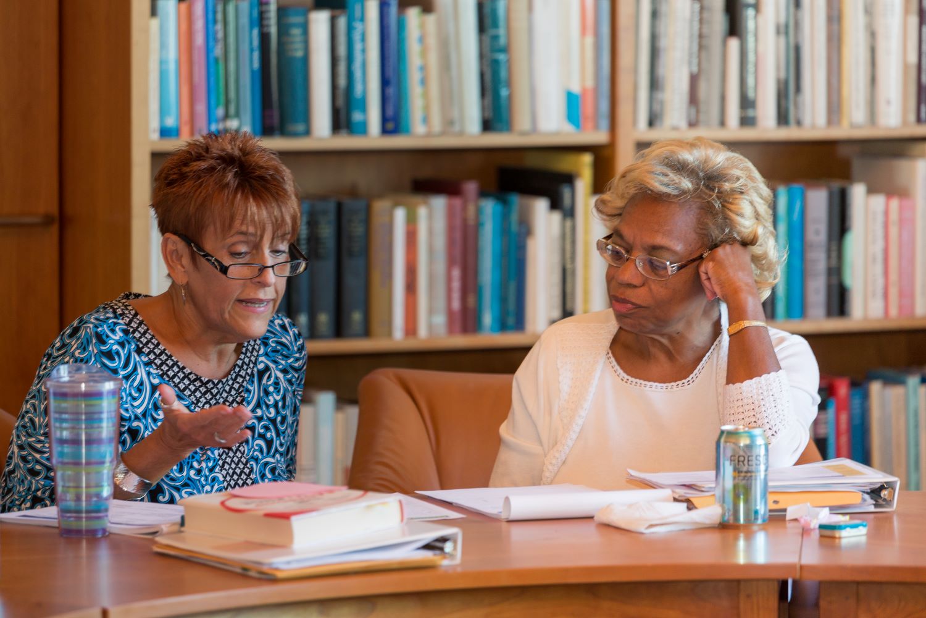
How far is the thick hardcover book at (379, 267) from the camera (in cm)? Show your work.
Endpoints: (381, 197), (378, 337)
Actual size ≈ 32.5 cm
Apparent size = √((381 - 378)² + (337 - 197)²) = 140 px
Focal length ≈ 2560 px
Depth = focal length × actual size / apparent size = 2560 × 32.5 / 140 = 594.3 cm
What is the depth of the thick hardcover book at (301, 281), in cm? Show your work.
Endpoints: (304, 199), (305, 338)
Actual size ≈ 31.8 cm
Apparent size = √((305 - 304)² + (338 - 199)²) = 139 px
Depth = focal length × actual size / apparent size = 2560 × 31.8 / 139 = 585.7 cm
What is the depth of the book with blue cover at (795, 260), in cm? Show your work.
Endpoints: (795, 183), (794, 319)
Actual size ≈ 34.6 cm
Apparent size = √((795 - 794)² + (319 - 183)²) = 136 px
Depth = focal length × actual size / apparent size = 2560 × 34.6 / 136 = 651.3 cm
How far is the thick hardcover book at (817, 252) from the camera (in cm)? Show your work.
Endpoints: (816, 186), (815, 319)
Actual size ≈ 34.3 cm
Apparent size = √((816 - 815)² + (319 - 186)²) = 133 px
Depth = focal length × actual size / apparent size = 2560 × 34.3 / 133 = 660.2 cm
